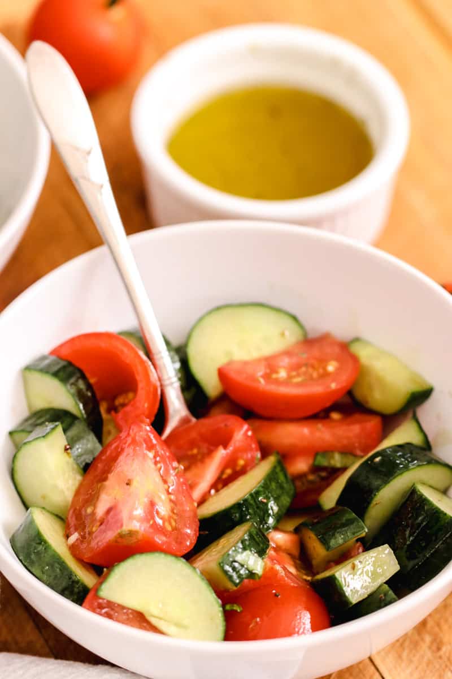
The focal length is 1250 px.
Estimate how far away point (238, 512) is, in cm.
35.5
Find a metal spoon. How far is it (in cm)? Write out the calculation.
Position in the image: (99, 198)
Edge pixels: (37, 41), (183, 424)
Size in pixels = √((183 − 37)² + (424 − 41)²) = 410 px
Actual size ≈ 12.6 cm
Distance from the camera = focal length × actual size ÷ size in pixels = 1250 × 12.6 ÷ 410 = 38.4 cm
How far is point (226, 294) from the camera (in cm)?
41.7
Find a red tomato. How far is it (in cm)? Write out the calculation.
Position in the image: (132, 501)
Edge pixels: (94, 562), (166, 445)
Size in pixels = √((166 − 94)² + (562 − 445)²) = 137 px
Actual size ≈ 3.9 cm
Distance from the camera = focal length × actual size ÷ size in pixels = 1250 × 3.9 ÷ 137 = 35.6 cm
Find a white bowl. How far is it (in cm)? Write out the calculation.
Position in the image: (272, 67)
Edge pixels: (133, 109), (408, 136)
Size in pixels = √((408 − 133)² + (136 − 109)²) = 276 px
Actual size ≈ 10.4 cm
Distance from the camera = focal length × actual size ÷ size in pixels = 1250 × 10.4 ÷ 276 = 47.1 cm
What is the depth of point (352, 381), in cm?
39.1
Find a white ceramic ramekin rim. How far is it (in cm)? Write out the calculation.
Position in the image: (277, 207)
Edge pixels: (131, 119), (409, 128)
Size in pixels = √((409 − 131)² + (128 − 119)²) = 278 px
Actual size ≈ 10.2 cm
Distance from the camera = focal length × actual size ÷ size in pixels = 1250 × 10.2 ÷ 278 = 45.9 cm
